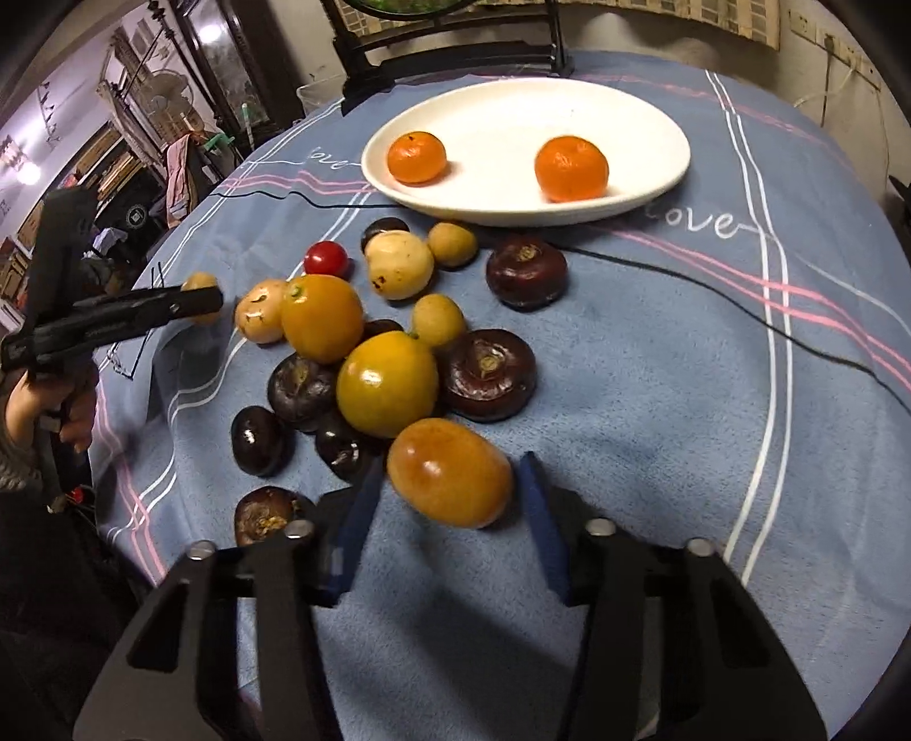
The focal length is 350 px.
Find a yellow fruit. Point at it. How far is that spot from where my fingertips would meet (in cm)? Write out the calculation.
Where the fingertips would meet: pixel (454, 468), depth ≈ 12.9 cm
Yellow fruit: pixel (387, 384), depth ≈ 12.1 cm
Ahead = object depth - fingertip depth = 12.1 - 12.9 = -0.8 cm
Right of the fingertips ≈ -2.4 cm
Down from the fingertips ≈ -3.2 cm
Straight-line distance = √(ahead² + right² + down²) = √((-0.8)² + (-2.4)² + (-3.2)²) = 4.1 cm
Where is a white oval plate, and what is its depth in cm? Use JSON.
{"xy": [491, 129], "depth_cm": 26.8}
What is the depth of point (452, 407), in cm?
14.4
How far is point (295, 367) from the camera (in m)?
0.164
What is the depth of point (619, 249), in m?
0.168
